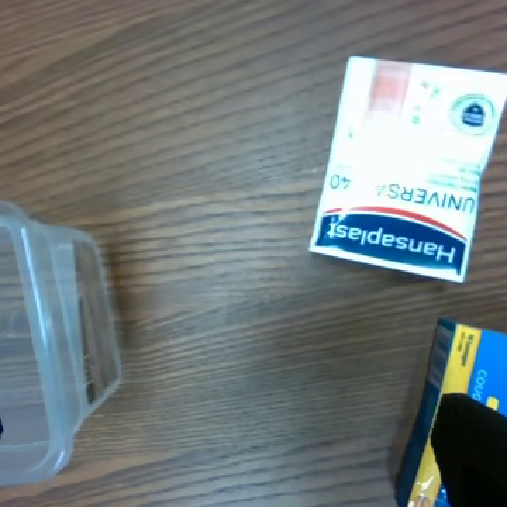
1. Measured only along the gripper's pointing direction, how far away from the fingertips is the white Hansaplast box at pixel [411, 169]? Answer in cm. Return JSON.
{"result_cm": 16}
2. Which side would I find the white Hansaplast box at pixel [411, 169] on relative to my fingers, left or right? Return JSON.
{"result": "right"}
